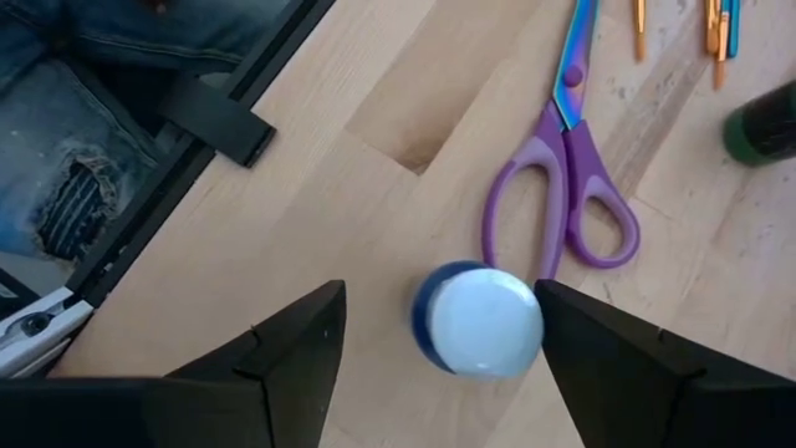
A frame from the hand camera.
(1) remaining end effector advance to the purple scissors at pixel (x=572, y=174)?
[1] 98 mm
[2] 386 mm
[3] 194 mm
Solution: [1]
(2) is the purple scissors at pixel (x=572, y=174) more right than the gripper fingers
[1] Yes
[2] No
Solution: [1]
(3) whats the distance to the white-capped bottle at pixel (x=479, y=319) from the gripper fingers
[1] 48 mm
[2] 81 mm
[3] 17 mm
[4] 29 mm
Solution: [3]
